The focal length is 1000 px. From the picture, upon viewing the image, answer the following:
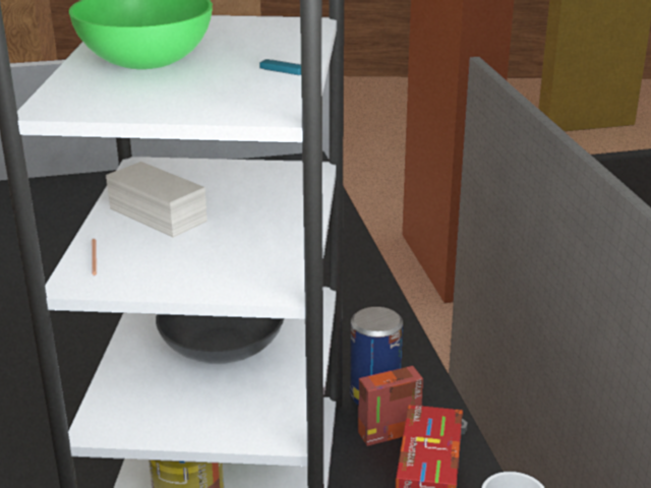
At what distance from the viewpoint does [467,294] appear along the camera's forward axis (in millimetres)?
2220

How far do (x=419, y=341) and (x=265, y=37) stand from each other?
1.935 feet

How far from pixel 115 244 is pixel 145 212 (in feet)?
0.16

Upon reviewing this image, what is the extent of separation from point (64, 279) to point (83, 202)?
0.95 m

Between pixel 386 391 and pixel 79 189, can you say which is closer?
pixel 386 391

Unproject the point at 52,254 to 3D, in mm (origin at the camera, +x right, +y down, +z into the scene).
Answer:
(-453, 18, 1672)

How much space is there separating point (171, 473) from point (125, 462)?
0.15 m

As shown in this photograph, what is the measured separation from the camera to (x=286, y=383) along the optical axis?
105.6 cm

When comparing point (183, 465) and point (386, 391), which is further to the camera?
point (386, 391)

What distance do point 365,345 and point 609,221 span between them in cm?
49.6

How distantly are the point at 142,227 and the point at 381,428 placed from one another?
0.42 m

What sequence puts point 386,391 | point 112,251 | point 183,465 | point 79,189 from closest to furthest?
point 112,251 → point 183,465 → point 386,391 → point 79,189

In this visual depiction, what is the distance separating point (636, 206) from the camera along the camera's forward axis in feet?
4.73

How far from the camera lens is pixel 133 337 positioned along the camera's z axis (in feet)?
3.72

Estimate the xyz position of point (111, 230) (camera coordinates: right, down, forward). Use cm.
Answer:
(-21.3, -1.4, 100.3)

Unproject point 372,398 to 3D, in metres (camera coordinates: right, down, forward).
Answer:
(0.057, 0.186, 1.208)

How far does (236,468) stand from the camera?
1190mm

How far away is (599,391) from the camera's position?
63.84 inches

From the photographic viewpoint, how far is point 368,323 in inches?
49.64

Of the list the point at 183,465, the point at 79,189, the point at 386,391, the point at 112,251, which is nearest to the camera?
the point at 112,251

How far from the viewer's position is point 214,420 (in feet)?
3.29

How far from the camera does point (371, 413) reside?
3.997ft
